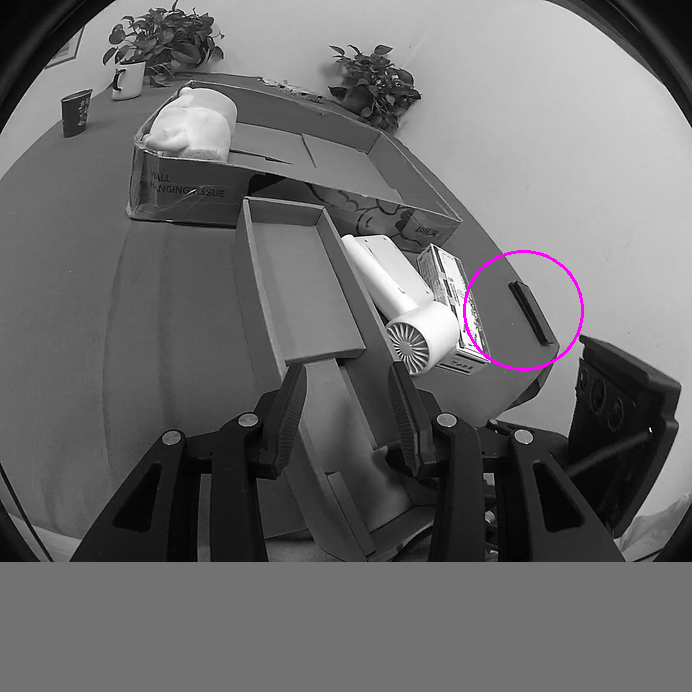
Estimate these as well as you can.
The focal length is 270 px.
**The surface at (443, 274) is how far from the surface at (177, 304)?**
30.0 cm

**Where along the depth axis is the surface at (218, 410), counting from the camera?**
15.0 cm

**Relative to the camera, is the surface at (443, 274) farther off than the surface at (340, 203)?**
Yep

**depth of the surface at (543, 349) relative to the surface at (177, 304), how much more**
26.3 cm

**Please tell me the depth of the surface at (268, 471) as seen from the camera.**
6.1 cm

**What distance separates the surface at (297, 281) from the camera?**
19.1 cm

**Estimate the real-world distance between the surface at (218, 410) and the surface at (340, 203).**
22.4 cm

